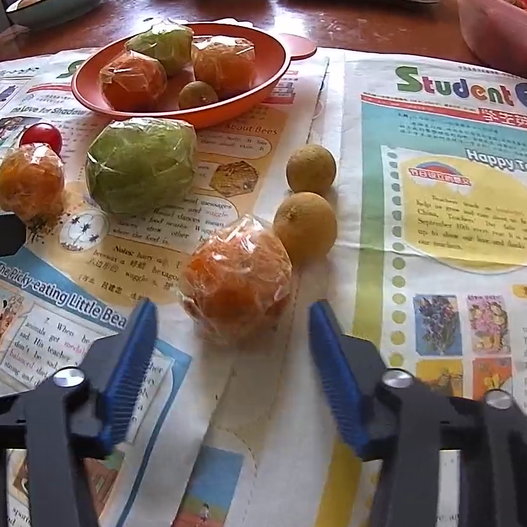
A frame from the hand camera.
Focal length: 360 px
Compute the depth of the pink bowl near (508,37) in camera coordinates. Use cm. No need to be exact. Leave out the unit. 20
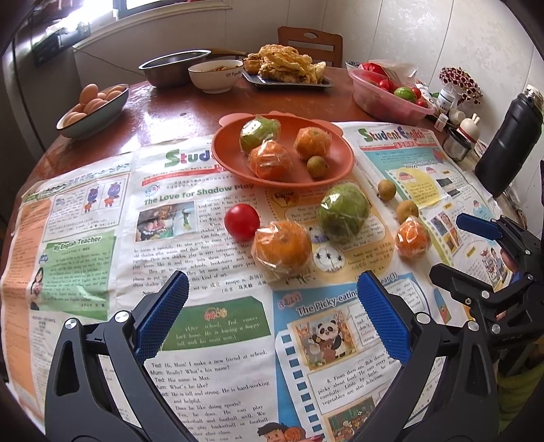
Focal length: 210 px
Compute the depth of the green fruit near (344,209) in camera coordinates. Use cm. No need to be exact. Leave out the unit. 16
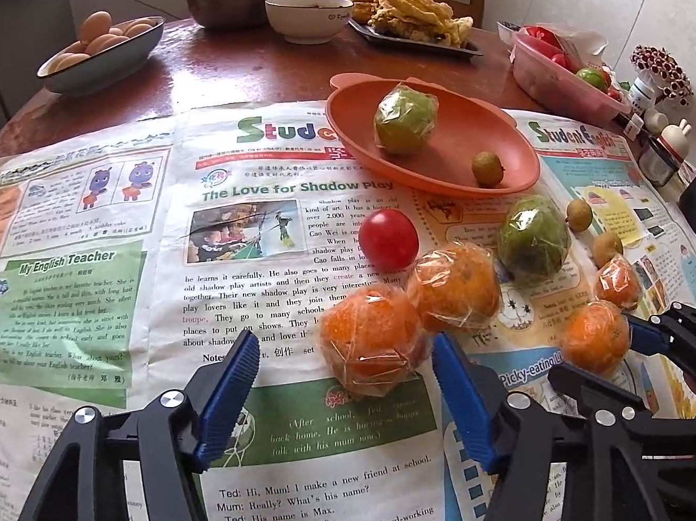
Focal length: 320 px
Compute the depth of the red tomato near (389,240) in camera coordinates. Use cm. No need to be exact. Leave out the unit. 14
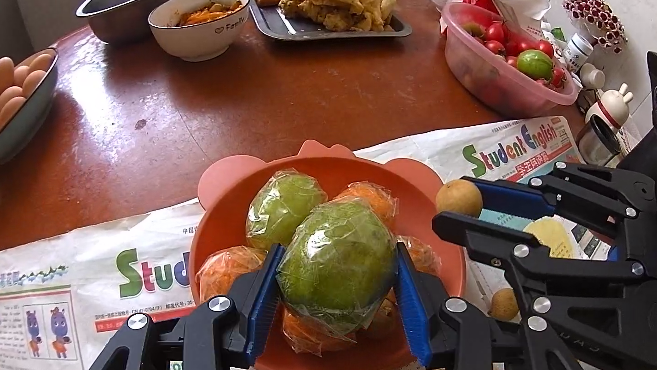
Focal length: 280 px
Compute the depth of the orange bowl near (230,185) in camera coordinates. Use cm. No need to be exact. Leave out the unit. 16
